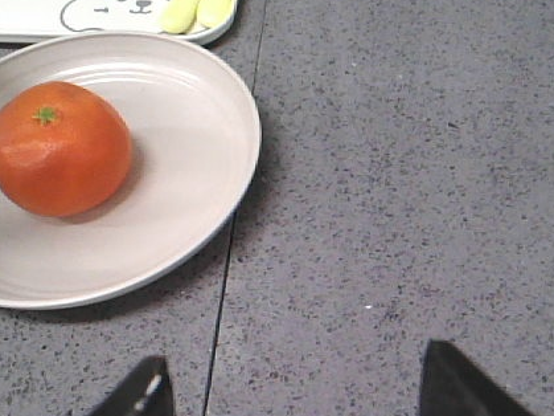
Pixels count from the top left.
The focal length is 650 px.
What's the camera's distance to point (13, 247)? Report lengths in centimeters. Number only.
35.0
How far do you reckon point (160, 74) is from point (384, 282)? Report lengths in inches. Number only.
8.1
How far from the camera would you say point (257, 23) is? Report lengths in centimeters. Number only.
45.3
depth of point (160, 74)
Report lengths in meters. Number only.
0.418
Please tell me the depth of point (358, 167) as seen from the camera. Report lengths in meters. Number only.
0.359
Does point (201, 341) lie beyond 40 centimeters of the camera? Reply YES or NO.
NO
